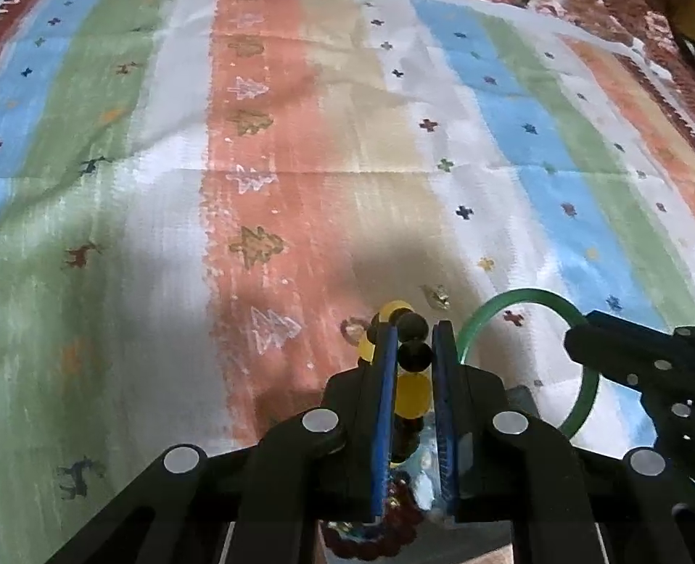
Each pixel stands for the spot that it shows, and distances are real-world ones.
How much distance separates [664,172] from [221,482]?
0.729 metres

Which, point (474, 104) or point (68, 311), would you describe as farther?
point (474, 104)

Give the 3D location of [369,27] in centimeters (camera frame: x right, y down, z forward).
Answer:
(2.2, -35.4, 55.0)

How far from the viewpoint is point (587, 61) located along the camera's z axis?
695 millimetres

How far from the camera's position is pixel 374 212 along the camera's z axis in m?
0.384

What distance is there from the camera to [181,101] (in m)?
0.398

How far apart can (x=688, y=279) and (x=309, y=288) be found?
0.455 metres

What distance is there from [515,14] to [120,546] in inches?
36.53

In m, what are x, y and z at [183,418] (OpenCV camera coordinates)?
(-0.105, 0.087, 0.259)

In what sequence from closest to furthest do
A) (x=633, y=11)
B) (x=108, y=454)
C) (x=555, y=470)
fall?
(x=555, y=470)
(x=108, y=454)
(x=633, y=11)

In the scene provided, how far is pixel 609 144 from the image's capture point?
539mm

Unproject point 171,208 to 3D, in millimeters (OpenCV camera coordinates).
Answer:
(-143, -55, 337)

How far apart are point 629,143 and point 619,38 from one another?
1.640 feet

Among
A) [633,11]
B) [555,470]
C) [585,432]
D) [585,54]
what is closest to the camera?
[555,470]

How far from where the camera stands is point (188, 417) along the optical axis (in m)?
0.260

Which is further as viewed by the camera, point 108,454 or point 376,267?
point 376,267

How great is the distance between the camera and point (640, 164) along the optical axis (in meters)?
0.542

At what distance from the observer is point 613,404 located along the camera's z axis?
0.323 meters

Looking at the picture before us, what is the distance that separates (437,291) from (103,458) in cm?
27.7

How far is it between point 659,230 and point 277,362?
0.492m

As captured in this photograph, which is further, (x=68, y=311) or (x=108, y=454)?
(x=68, y=311)

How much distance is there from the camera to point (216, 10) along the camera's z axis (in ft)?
1.604

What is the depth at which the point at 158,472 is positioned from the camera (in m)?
0.068
